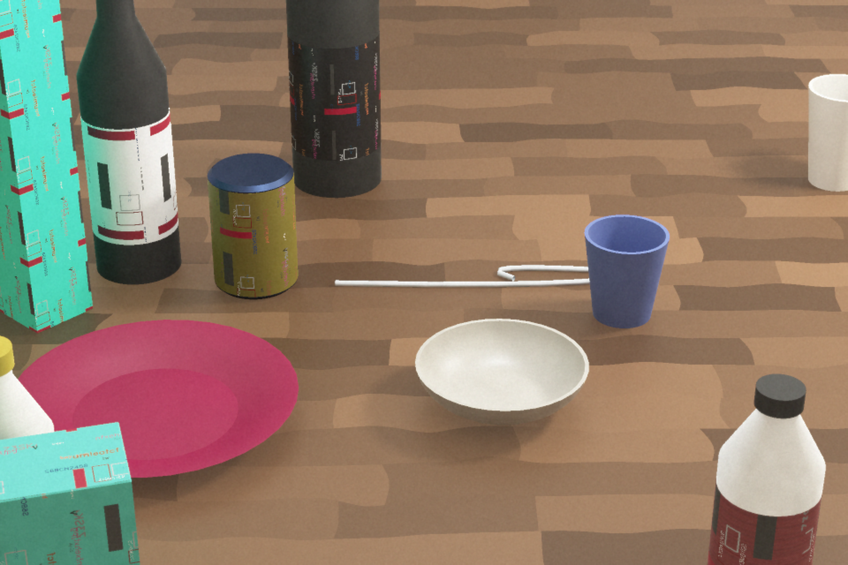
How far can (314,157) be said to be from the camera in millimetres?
1634

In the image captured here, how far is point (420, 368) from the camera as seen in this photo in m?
1.315

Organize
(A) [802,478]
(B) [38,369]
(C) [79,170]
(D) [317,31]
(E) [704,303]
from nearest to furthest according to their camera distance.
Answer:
(A) [802,478]
(B) [38,369]
(E) [704,303]
(D) [317,31]
(C) [79,170]

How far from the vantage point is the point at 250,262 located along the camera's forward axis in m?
1.454

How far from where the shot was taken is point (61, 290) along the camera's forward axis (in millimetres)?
1428

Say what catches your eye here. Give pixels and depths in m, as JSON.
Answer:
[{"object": "cup", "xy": [622, 273], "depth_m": 1.399}, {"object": "bowl", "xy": [502, 370], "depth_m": 1.368}]

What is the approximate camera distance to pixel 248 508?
1.213 meters

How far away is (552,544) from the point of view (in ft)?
3.864

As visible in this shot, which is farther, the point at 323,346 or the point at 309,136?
the point at 309,136

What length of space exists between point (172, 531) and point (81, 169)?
2.021 feet

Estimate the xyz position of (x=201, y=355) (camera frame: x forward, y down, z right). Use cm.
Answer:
(137.7, 5.9, -18.1)

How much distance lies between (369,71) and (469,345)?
352 millimetres

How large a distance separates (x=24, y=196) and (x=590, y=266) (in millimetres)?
469

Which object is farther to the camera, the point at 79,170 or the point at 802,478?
the point at 79,170

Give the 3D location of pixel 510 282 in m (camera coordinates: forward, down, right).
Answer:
(1.493, 0.000, 0.076)

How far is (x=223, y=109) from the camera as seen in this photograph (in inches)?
72.37

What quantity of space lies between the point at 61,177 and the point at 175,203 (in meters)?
0.136

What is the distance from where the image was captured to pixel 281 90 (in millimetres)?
1886
